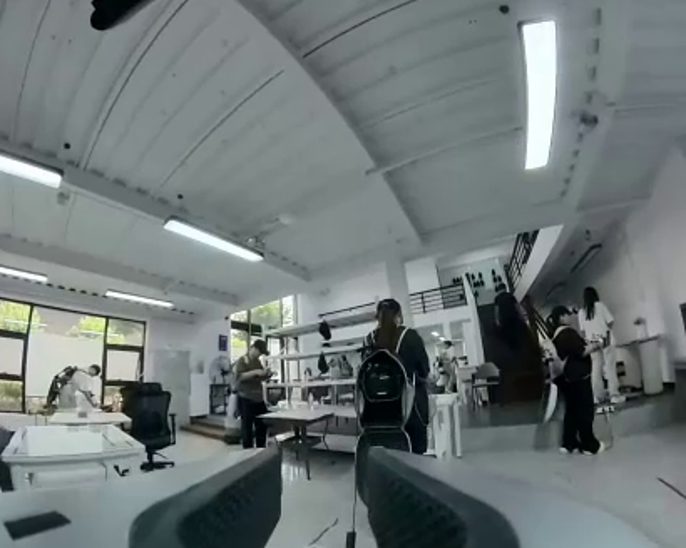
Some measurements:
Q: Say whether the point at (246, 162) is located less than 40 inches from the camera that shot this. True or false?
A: False
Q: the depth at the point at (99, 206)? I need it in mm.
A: It's 2043 millimetres away.
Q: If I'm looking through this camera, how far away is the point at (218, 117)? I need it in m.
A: Depth: 1.661 metres.
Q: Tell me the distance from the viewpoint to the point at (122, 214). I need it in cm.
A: Around 226.1 centimetres.
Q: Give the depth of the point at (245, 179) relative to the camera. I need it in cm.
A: The depth is 229.5 centimetres.
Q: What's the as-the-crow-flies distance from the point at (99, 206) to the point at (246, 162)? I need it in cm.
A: It comes to 173.6 centimetres.
